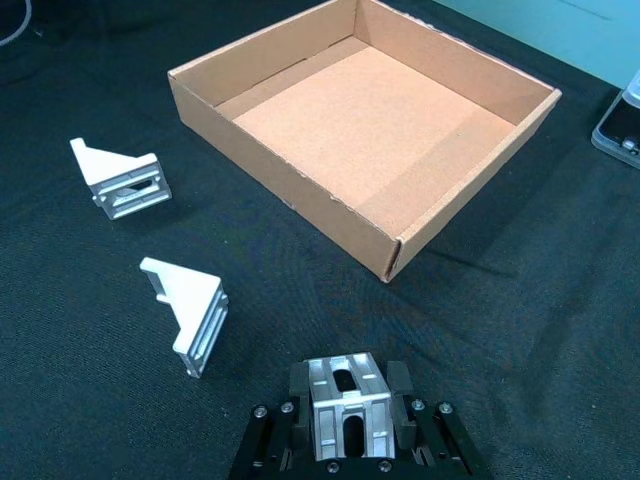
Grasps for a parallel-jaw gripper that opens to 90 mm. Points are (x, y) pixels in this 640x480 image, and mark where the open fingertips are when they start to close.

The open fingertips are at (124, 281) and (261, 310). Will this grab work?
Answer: Yes

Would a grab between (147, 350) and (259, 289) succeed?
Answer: Yes

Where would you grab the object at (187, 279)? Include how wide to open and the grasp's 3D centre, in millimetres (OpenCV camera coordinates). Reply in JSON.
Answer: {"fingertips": [[159, 335], [246, 294]], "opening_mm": 47, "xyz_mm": [-59, 38, 203]}

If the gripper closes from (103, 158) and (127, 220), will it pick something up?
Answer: Yes

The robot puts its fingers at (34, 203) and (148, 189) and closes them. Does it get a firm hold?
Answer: No

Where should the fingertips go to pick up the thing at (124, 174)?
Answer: [[61, 184], [189, 189]]

